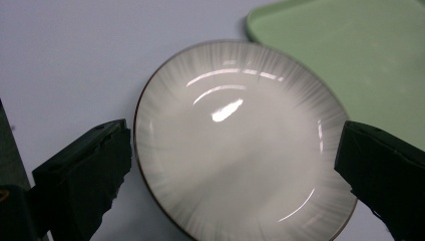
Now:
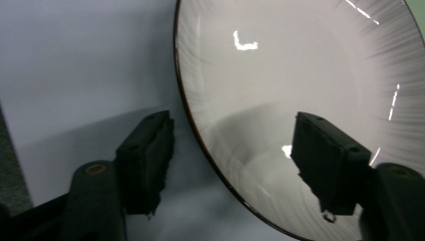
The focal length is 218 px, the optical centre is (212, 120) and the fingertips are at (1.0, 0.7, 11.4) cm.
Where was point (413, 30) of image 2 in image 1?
[316, 82]
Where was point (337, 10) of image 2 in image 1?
[261, 81]
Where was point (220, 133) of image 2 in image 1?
[180, 198]
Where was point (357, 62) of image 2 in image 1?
[289, 112]
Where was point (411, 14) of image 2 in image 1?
[309, 72]
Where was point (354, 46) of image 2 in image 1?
[282, 101]
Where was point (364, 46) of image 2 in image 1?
[291, 99]
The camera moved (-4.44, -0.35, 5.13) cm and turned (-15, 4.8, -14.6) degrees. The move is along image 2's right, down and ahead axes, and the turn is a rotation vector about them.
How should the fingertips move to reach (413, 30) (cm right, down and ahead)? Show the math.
Match in image 1: (316, 82)
Lens distortion: small
With the camera's turn undone = (316, 82) rotated by (15, -4.8, 14.6) degrees = (314, 49)
Disparity in x = 314 - 413 = -99 px
Pixels from centre = 314 - 212 = 102 px
Depth = (focal length · move right - pixels from centre · move ahead) / disparity = (218 · (-4.44) - 102 · 5.13) / (-99) = (-967.92 - 523.26) / (-99) = -1491.18 / (-99) = 15.1 cm
Right of the camera = (x - centre x) · depth / focal length = (413 - 212) · 15.1 / 218 = 13.9 cm
Down from the camera = (y - centre y) · depth / focal length = (30 - 120) · 15.1 / 218 = -6.2 cm
From the fingertips = (right, down, depth) - fingertips = (13.9, -6.2, 15.1) - (1.0, 0.7, 11.4) = (12.9, -6.9, 3.7) cm
Would the fingertips close on that exact spot? no
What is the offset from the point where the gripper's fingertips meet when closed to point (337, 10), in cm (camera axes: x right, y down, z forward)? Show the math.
Match in image 1: (261, 81)
Lens distortion: small
With the camera's turn undone = (261, 81) rotated by (15, -4.8, 14.6) degrees = (261, 32)
Disparity in x = 261 - 337 = -76 px
Pixels from centre = 261 - 212 = 49 px
Depth = (focal length · move right - pixels from centre · move ahead) / disparity = (218 · (-4.44) - 49 · 5.13) / (-76) = (-967.92 - 251.37) / (-76) = -1219.29 / (-76) = 16.0 cm
Right of the camera = (x - centre x) · depth / focal length = (337 - 212) · 16.0 / 218 = 9.2 cm
Down from the camera = (y - centre y) · depth / focal length = (10 - 120) · 16.0 / 218 = -8.1 cm
From the fingertips = (right, down, depth) - fingertips = (9.2, -8.1, 16.0) - (1.0, 0.7, 11.4) = (8.2, -8.8, 4.6) cm
Would the fingertips close on that exact spot? no
